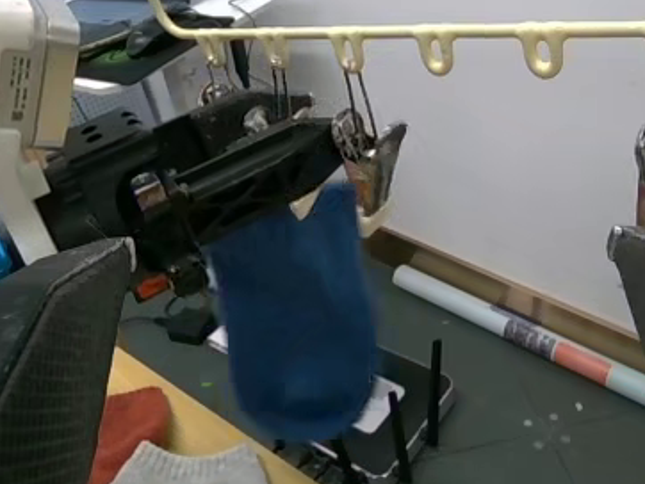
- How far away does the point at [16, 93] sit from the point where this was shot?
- 0.180 m
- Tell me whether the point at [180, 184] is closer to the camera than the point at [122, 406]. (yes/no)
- yes
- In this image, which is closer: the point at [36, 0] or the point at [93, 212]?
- the point at [36, 0]
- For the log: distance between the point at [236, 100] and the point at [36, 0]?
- 0.082 m
